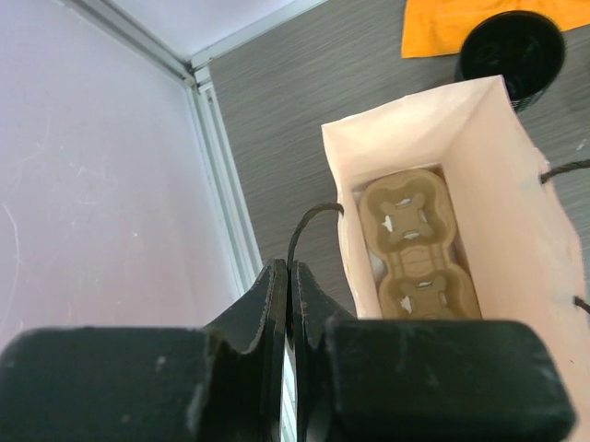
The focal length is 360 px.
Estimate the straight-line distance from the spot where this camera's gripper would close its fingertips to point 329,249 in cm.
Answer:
36.3

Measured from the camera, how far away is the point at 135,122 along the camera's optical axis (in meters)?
0.477

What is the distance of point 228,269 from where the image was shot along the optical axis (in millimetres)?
579

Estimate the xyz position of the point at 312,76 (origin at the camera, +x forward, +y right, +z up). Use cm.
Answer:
(53.3, 2.5, 21.6)

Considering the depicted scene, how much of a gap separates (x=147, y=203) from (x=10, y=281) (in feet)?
0.640

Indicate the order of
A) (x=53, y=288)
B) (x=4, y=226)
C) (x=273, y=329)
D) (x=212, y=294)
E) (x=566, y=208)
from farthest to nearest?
(x=212, y=294)
(x=566, y=208)
(x=53, y=288)
(x=4, y=226)
(x=273, y=329)

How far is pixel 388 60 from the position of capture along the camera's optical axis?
19.63 inches

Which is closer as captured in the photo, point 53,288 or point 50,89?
point 53,288

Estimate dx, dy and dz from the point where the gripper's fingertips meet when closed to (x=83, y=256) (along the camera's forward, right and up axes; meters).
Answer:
(0.188, -0.196, -0.013)

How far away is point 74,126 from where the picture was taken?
0.376 metres

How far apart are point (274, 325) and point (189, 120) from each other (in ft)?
1.955

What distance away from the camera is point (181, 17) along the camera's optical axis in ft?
1.771

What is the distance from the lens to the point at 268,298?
0.099 meters

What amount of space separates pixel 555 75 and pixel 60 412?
16.15 inches

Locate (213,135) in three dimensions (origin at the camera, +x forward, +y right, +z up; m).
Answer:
(0.589, -0.134, 0.142)

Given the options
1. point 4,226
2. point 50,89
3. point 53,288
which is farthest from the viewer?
point 50,89

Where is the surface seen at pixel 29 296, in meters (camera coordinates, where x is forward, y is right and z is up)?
(0.280, -0.208, -0.057)

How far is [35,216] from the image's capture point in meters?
0.305

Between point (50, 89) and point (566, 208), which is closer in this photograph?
point (50, 89)

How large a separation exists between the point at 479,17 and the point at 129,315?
1.766 ft

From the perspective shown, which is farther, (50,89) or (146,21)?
(146,21)

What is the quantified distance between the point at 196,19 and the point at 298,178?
292mm

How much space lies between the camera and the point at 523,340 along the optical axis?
0.034 metres

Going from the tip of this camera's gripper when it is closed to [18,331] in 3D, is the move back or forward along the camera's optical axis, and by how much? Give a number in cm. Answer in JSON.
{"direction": "forward", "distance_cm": 11.5}

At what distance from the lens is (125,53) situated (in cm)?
50.5

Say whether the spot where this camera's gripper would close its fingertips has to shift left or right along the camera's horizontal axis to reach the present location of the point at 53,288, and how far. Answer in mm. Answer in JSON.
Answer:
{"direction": "left", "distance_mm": 200}

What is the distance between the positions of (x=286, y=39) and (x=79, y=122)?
325 mm
